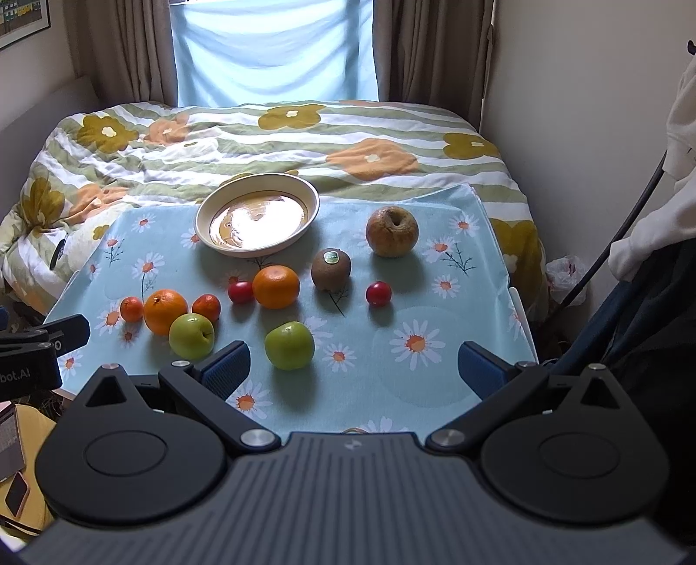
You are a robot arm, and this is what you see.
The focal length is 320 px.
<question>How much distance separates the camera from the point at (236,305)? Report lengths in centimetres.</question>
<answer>Around 39.8 cm.</answer>
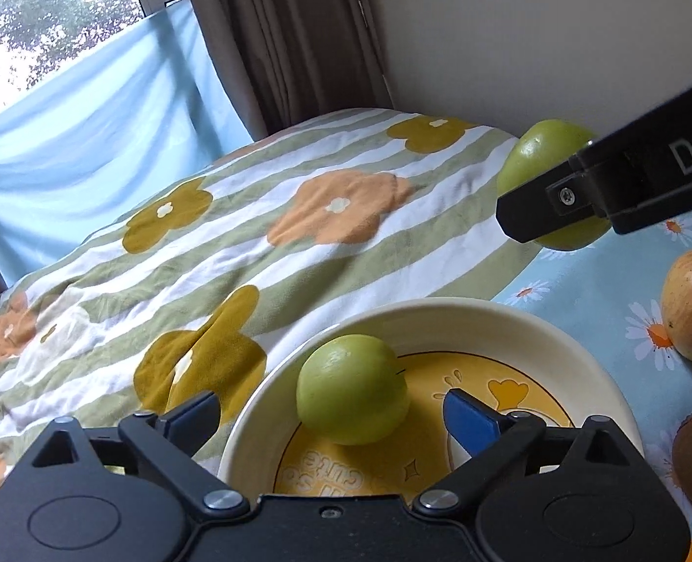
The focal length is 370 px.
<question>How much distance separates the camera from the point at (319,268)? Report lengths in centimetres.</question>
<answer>Around 55.0 cm.</answer>
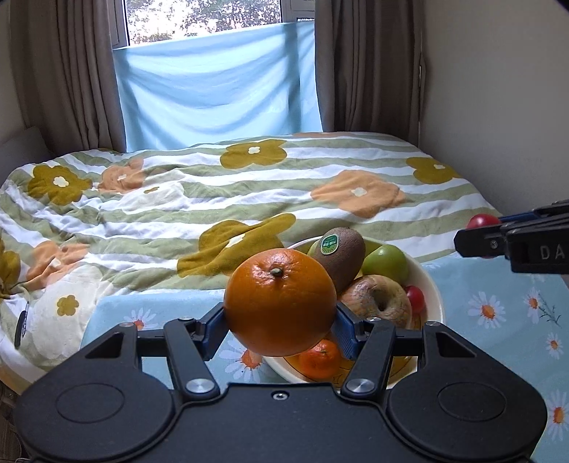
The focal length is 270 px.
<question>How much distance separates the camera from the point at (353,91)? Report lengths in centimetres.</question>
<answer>Around 123.9 cm.</answer>
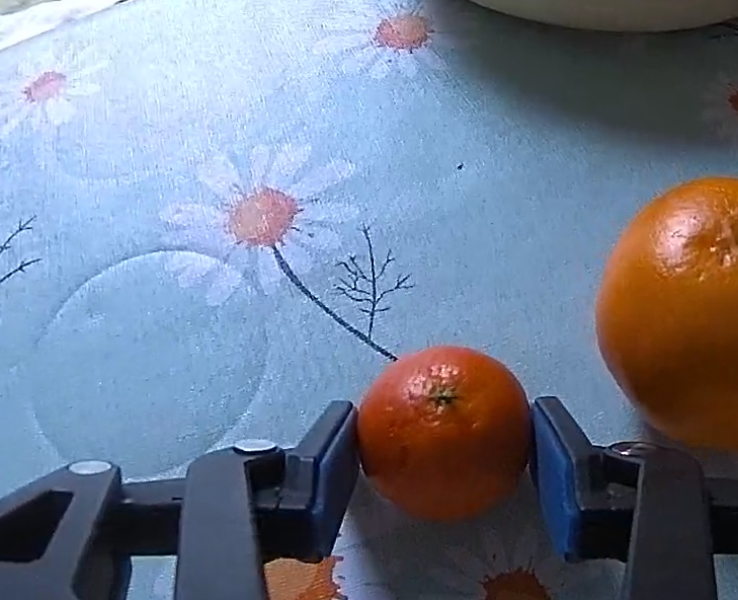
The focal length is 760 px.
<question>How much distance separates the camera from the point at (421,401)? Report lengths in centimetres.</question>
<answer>Around 13.6 cm.</answer>
